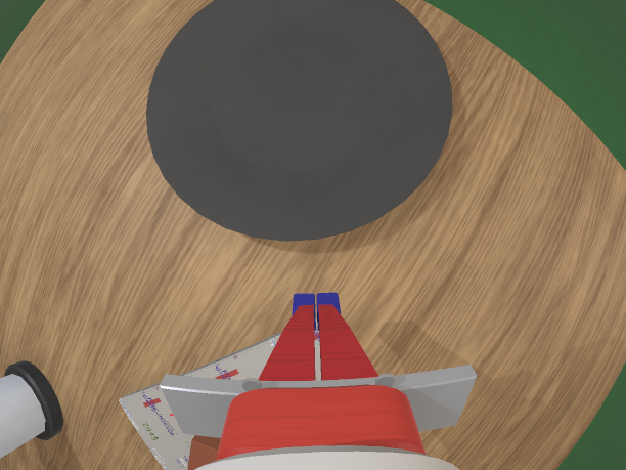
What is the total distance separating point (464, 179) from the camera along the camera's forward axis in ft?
0.679

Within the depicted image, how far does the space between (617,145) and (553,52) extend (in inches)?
22.26

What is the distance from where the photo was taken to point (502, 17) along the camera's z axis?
103.9 centimetres

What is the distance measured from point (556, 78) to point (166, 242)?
1659 millimetres

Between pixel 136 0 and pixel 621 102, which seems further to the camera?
pixel 621 102

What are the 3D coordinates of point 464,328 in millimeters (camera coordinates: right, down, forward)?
(111, 68, 202)

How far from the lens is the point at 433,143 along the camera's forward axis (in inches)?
7.38

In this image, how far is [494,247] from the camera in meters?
0.204

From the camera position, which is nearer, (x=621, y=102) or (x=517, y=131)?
(x=517, y=131)

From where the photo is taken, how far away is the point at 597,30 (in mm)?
1016

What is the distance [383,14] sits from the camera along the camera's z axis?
0.649 ft

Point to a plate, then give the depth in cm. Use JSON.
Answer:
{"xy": [299, 110], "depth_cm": 21.0}

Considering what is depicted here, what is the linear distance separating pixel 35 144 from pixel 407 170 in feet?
1.168

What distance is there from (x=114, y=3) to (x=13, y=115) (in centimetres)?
17.8

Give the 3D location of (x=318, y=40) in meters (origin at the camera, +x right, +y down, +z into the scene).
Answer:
(0.005, -0.152, 0.212)

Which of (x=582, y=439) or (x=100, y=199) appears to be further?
(x=582, y=439)

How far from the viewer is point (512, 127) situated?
8.16 inches

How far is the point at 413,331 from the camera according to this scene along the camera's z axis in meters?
0.204
